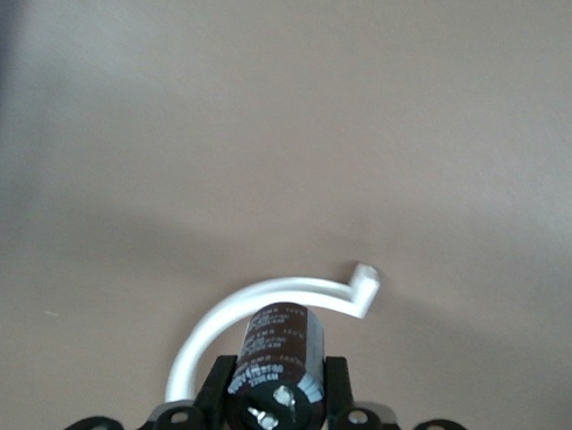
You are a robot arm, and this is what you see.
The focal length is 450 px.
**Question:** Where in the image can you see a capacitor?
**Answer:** (276,370)

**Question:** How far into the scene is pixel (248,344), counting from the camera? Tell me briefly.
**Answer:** Looks like 5.8 inches.

